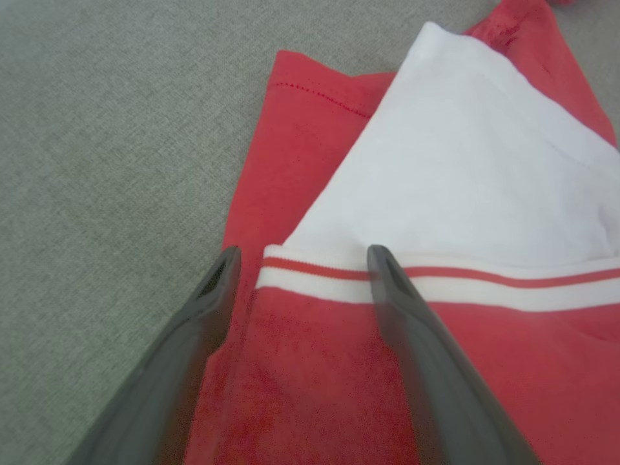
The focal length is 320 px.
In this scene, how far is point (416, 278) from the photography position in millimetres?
119

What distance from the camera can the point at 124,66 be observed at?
154 mm

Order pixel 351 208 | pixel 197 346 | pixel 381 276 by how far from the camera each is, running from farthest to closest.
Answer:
pixel 351 208, pixel 381 276, pixel 197 346

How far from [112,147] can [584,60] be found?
0.297 meters

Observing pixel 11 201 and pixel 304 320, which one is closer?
pixel 304 320

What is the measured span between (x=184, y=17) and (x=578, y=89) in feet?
0.702

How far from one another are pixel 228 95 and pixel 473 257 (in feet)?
0.441

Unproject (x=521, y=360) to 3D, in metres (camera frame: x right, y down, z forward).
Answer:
(0.076, 0.046, 0.110)

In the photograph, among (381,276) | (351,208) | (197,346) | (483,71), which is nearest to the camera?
(197,346)

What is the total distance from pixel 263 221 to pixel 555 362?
0.123m

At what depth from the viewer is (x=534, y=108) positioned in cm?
14.9

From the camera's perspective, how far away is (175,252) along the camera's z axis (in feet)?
0.430

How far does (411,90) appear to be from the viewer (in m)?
0.137

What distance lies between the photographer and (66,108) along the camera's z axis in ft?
0.471

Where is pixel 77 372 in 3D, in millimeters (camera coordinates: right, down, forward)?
(-89, 54, 113)

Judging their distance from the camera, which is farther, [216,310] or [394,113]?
[394,113]

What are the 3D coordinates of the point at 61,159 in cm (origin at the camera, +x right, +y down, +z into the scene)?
(-11.2, -3.3, 13.6)

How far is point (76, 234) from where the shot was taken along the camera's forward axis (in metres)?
0.127

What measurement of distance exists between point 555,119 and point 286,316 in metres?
0.155

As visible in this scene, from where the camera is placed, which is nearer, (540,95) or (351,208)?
(351,208)

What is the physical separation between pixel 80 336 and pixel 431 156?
0.158 metres

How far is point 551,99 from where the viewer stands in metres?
0.156

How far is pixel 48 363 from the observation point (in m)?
0.112
